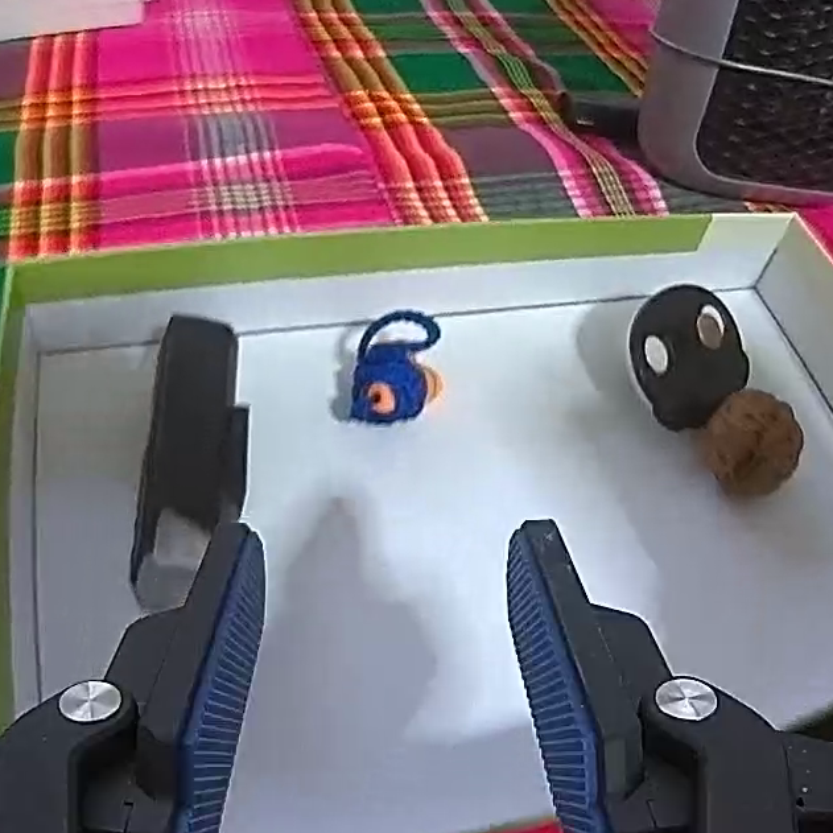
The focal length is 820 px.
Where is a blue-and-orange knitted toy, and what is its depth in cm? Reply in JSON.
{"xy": [391, 378], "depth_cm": 19.8}
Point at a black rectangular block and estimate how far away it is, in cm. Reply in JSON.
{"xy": [194, 442], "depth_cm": 16.8}
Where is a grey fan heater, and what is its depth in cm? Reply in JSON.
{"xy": [801, 60], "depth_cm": 24.7}
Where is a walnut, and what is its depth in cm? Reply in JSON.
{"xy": [751, 446], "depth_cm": 19.5}
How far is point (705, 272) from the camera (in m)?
0.25
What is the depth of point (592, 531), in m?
0.20
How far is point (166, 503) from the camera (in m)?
0.15
